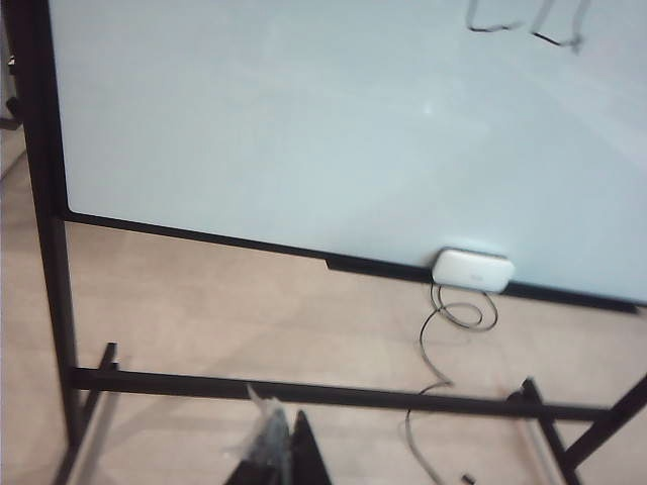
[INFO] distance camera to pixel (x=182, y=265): 63 inches
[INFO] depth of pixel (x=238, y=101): 22 inches
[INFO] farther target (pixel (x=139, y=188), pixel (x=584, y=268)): pixel (x=584, y=268)
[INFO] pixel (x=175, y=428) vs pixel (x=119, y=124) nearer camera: pixel (x=119, y=124)
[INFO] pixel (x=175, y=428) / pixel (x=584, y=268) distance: 39 inches
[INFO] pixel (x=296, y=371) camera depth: 54 inches
